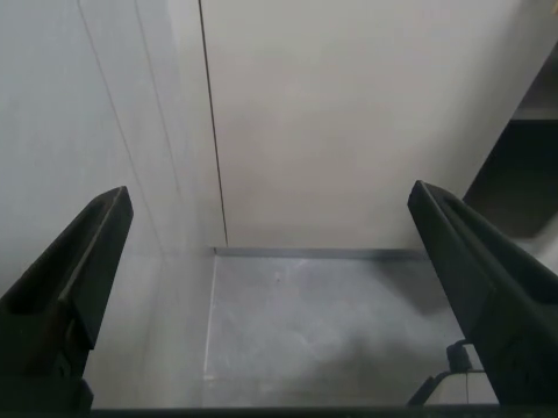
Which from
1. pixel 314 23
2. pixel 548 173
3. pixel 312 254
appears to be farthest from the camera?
pixel 312 254

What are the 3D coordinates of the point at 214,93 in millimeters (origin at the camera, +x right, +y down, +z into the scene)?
(-81, -144, 467)

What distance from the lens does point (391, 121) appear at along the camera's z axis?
51.9cm

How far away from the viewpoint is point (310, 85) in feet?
1.538

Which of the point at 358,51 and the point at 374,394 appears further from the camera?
the point at 374,394

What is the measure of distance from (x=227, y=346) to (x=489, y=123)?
550 mm

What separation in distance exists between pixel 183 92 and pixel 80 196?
286mm

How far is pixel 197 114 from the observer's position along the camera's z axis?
48.4 centimetres

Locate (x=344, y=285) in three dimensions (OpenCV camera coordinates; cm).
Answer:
(13.2, 15.6, 79.4)

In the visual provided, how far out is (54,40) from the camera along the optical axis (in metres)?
0.168

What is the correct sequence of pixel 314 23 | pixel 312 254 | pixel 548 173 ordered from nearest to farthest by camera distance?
1. pixel 314 23
2. pixel 548 173
3. pixel 312 254

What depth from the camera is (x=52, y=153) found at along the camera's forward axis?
0.171 m

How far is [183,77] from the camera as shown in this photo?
0.439 meters

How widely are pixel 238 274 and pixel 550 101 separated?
585 millimetres

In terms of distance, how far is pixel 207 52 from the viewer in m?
0.426

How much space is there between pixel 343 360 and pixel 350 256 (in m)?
0.225

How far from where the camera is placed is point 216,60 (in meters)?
0.435

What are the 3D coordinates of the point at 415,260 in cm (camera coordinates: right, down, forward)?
(29.2, 11.2, 84.8)

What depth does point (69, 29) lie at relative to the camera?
182 millimetres

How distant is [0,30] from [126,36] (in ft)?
0.444

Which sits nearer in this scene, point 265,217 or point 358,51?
point 358,51

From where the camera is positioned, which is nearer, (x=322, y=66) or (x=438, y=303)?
(x=322, y=66)

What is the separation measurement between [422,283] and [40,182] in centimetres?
78.1
